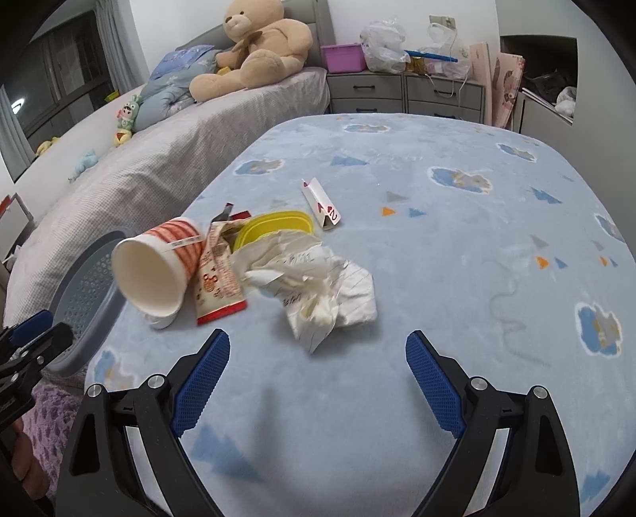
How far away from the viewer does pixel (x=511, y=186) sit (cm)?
23.8
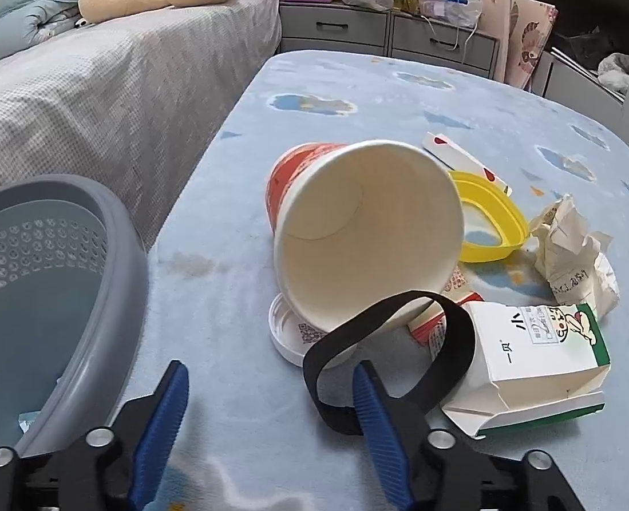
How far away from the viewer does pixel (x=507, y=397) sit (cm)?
10.9
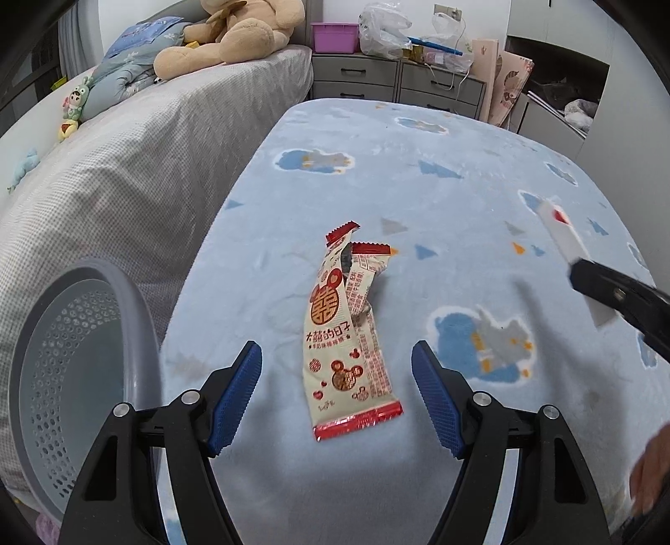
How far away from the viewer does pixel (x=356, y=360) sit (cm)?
12.3
